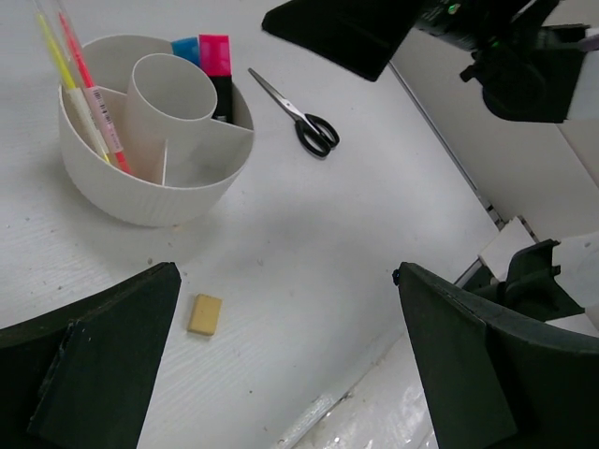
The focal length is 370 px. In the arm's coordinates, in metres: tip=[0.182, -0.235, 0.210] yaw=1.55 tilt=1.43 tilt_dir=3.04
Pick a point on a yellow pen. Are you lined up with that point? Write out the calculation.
Yellow pen: pixel (76, 95)
Where the gripper would land if it went straight down: (175, 355)
Gap right in the image ≈ -0.114 m
Gap up in the image ≈ 0.147 m
Image right, in the arm's axes = (cos(yaw), sin(yaw)) = (cos(1.55), sin(1.55)) = (0.021, 1.000)
Image up, in the arm's axes = (-sin(yaw), cos(yaw)) = (-1.000, 0.021)
Move = gap right · image right + gap up · image up = -0.114 · (0.021, 1.000) + 0.147 · (-1.000, 0.021) = (-0.149, -0.111) m
Goal = tip + move = (0.182, -0.235) + (-0.149, -0.111) = (0.033, -0.346) m
Distance to move = √((-0.149)² + (-0.111)²) = 0.186 m
Lined up (within 0.02 m)? 0.186 ≥ 0.02, so no
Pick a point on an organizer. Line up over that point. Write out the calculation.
Organizer: pixel (185, 156)
Where the gripper would land if it went straight down: (175, 355)
Gap right in the image ≈ -0.031 m, after correcting for the viewing angle (in raw pixels, the point is right of the landing spot)
Gap up in the image ≈ 0.143 m
Image right, in the arm's axes = (cos(yaw), sin(yaw)) = (cos(1.55), sin(1.55)) = (0.021, 1.000)
Image up, in the arm's axes = (-sin(yaw), cos(yaw)) = (-1.000, 0.021)
Move = gap right · image right + gap up · image up = -0.031 · (0.021, 1.000) + 0.143 · (-1.000, 0.021) = (-0.144, -0.028) m
Goal = tip + move = (0.182, -0.235) + (-0.144, -0.028) = (0.038, -0.263) m
Distance to move = √((-0.144)² + (-0.028)²) = 0.147 m
Lined up before the move (within 0.02 m)? 0.147 ≥ 0.02, so no
